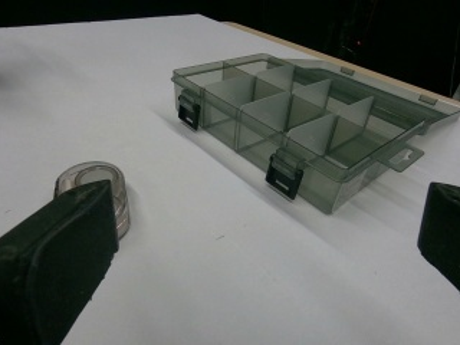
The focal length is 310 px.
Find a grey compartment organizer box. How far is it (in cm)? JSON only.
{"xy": [316, 121], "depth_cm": 23.5}
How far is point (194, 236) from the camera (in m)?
0.193
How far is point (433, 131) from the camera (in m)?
0.341
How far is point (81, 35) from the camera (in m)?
0.503
